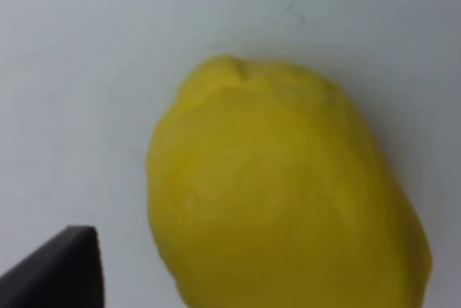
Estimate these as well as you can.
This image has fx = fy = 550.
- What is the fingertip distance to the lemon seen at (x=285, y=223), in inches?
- 0.5 inches.
